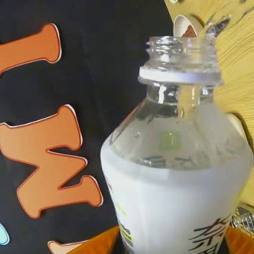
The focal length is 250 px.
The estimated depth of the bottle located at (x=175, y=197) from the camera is 8 cm.
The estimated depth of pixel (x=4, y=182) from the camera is 81 cm.
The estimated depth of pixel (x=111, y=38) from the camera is 77 cm.
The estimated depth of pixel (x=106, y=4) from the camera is 76 cm.
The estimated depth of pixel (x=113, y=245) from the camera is 12 cm.
